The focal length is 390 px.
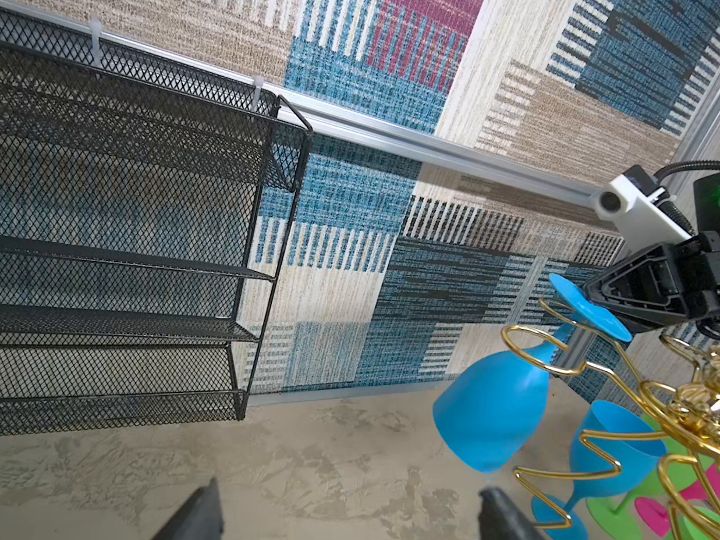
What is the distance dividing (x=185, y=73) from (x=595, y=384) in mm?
970

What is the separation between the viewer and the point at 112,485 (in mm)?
394

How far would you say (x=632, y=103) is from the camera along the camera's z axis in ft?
2.196

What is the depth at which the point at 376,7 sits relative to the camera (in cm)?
43.5

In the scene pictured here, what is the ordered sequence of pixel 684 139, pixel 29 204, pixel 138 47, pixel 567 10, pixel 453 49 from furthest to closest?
1. pixel 684 139
2. pixel 567 10
3. pixel 453 49
4. pixel 29 204
5. pixel 138 47

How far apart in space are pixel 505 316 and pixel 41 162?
75.7 centimetres

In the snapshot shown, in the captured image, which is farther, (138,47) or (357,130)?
(357,130)

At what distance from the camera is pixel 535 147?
0.625m

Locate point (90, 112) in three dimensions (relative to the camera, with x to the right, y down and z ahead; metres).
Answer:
(-0.234, -0.128, 0.338)

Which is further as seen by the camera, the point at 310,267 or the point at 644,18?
the point at 644,18

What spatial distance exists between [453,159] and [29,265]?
49.2 cm

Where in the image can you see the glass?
(489, 414)

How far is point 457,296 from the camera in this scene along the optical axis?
0.709 meters

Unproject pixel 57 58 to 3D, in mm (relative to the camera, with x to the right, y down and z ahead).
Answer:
(-239, -156, 308)

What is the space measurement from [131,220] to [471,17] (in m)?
0.454

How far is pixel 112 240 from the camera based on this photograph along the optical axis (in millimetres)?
429

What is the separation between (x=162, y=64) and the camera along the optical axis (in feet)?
1.126

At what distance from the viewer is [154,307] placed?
463 mm
